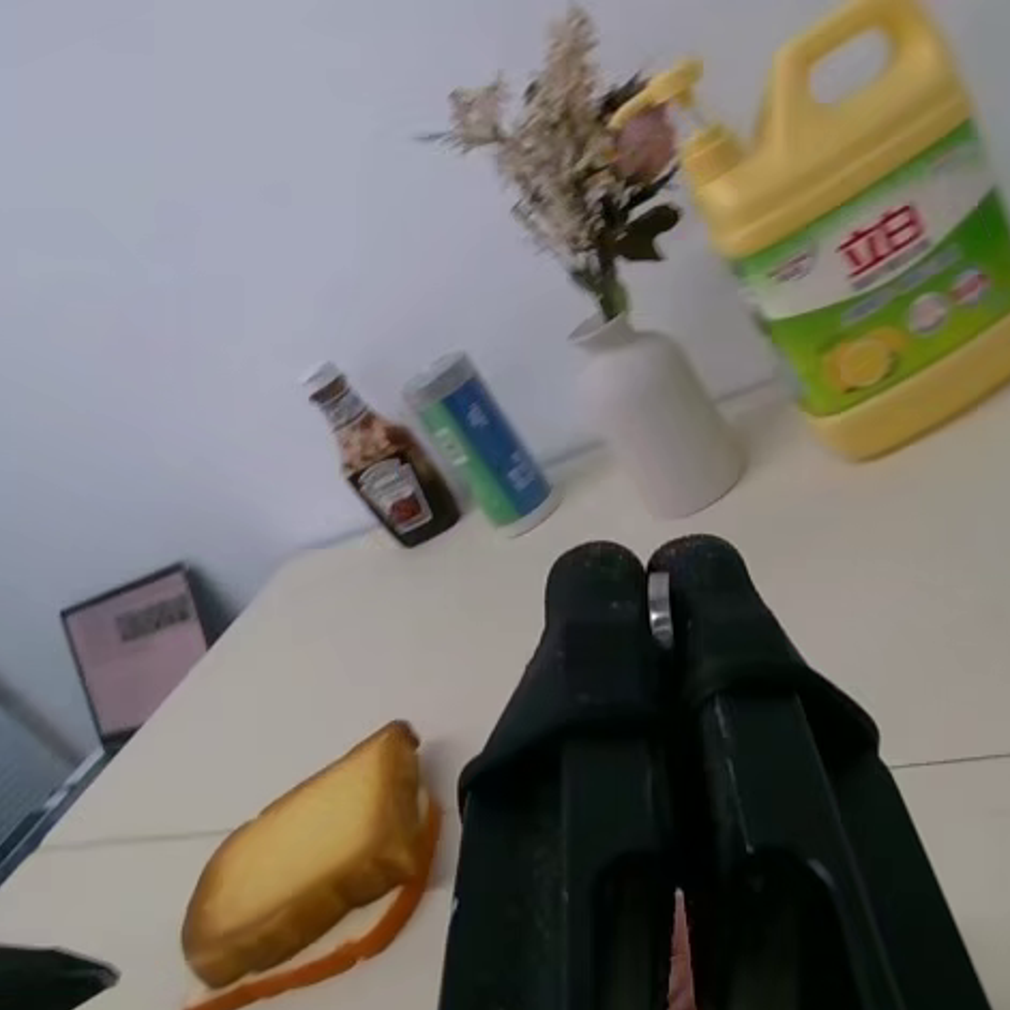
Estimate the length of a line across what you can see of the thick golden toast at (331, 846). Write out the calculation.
Physical size ≈ 13.8 cm
Edge pixels: (182, 947), (419, 788)
Size in the image = √((419 - 182)² + (947 - 788)²) = 285 px
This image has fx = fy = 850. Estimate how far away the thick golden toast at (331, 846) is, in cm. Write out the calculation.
Depth = focal length × physical size / size in the image = 850 × 13.8 / 285 = 41.2 cm
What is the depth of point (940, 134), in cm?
41.8
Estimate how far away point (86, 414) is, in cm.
94.1
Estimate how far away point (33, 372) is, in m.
0.927
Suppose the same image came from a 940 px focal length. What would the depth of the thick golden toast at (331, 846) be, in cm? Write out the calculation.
Depth = focal length × physical size / size in the image = 940 × 13.8 / 285 = 45.5 cm
